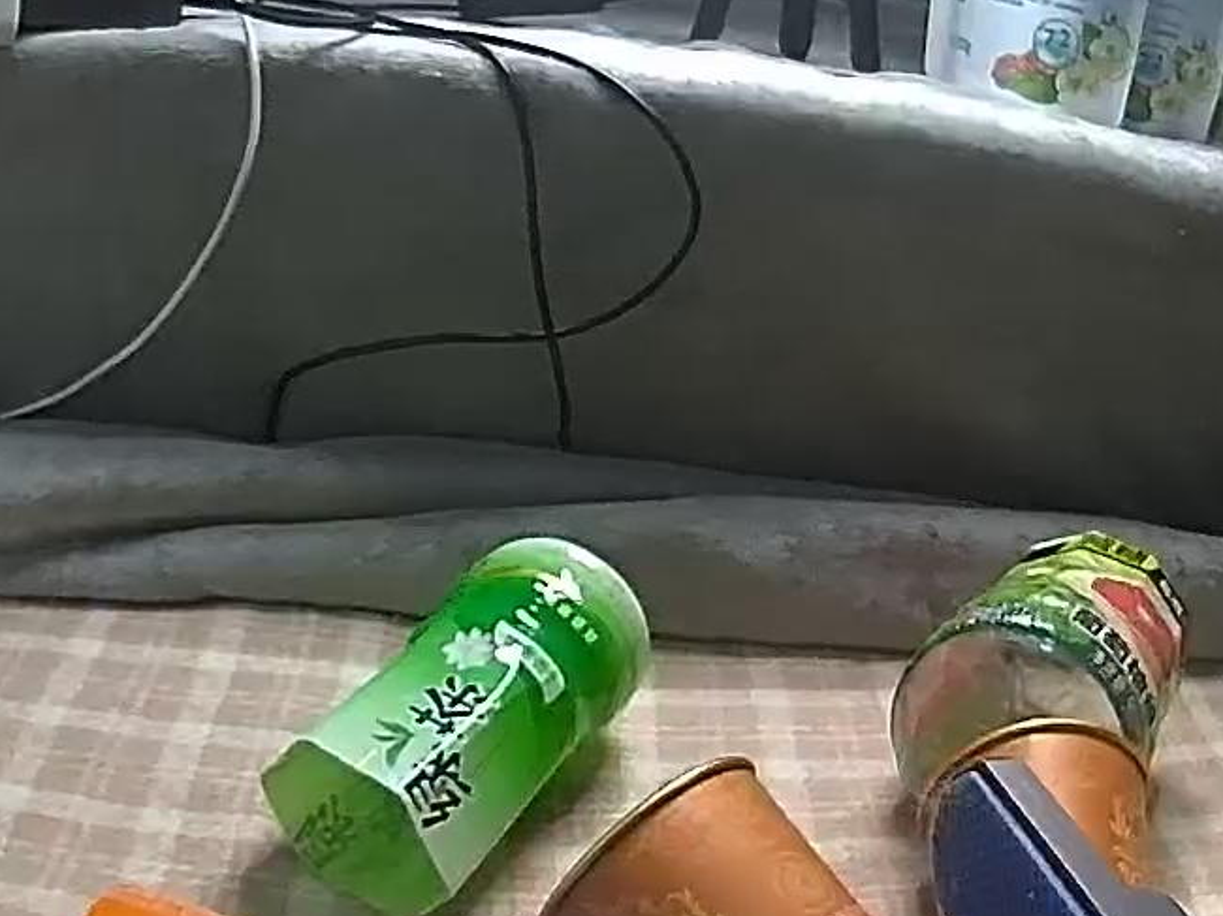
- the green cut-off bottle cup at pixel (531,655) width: 2.1 in.
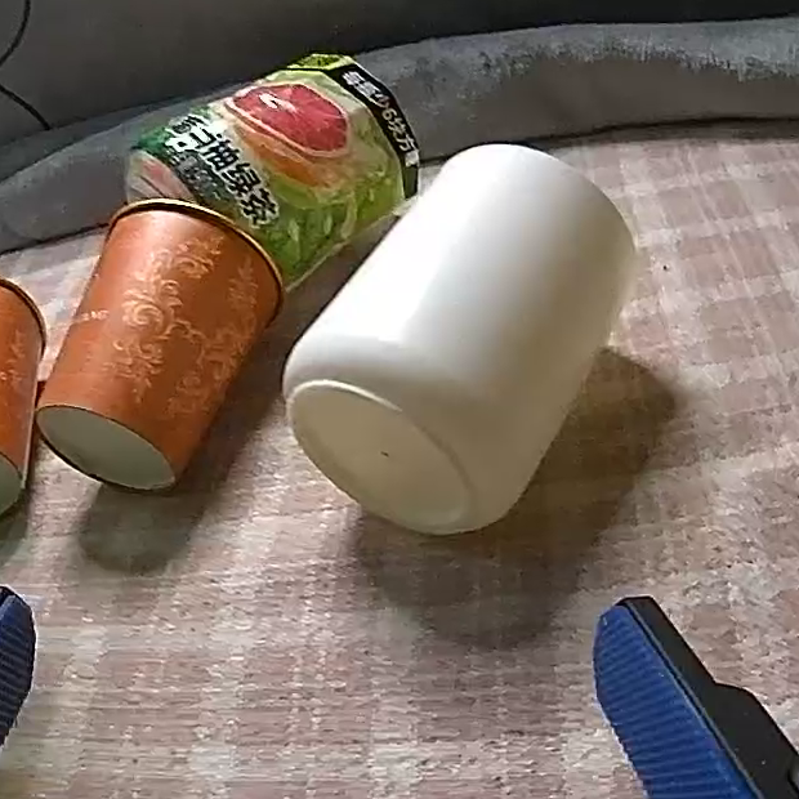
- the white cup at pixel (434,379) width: 2.5 in.
